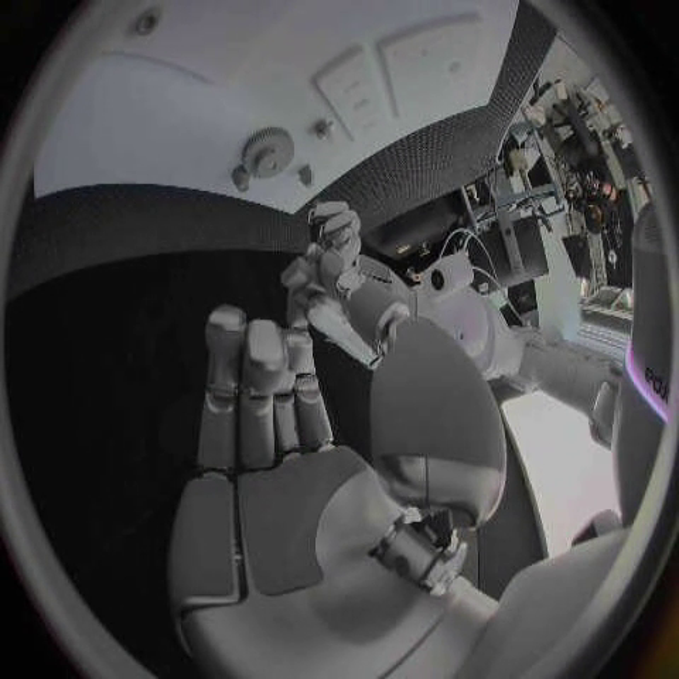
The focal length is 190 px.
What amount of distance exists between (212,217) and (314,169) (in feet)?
0.543

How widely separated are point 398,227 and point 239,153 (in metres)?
1.427

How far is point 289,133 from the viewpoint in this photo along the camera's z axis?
0.164 meters

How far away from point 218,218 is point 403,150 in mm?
324

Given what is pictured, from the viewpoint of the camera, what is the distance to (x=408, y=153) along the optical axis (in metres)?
0.270

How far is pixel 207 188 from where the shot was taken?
0.572 ft

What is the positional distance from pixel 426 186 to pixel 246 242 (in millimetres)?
483

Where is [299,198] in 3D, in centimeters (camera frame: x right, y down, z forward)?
(-6.2, -20.1, 30.1)

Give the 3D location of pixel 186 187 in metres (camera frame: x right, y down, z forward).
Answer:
(-0.171, -0.141, 0.153)

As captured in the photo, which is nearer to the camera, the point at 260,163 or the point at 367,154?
the point at 260,163

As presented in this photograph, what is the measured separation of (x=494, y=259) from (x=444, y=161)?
34.58 inches

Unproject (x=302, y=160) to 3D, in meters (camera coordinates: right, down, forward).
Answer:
(-0.044, -0.197, 0.215)

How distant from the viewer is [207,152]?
13.1 cm

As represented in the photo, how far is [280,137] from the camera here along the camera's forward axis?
159 mm

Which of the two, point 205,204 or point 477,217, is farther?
point 477,217

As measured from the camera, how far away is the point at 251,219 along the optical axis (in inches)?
11.75

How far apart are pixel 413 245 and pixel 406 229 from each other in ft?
0.695

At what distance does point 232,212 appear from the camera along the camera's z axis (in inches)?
9.91

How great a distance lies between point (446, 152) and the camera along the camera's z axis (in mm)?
279

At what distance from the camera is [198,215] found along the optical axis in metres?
0.209

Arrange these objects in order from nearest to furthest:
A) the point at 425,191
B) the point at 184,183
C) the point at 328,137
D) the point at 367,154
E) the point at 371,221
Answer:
the point at 184,183 → the point at 328,137 → the point at 367,154 → the point at 425,191 → the point at 371,221

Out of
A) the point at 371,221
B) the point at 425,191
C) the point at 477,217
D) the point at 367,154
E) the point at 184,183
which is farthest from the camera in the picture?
the point at 477,217

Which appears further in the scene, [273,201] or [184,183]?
[273,201]
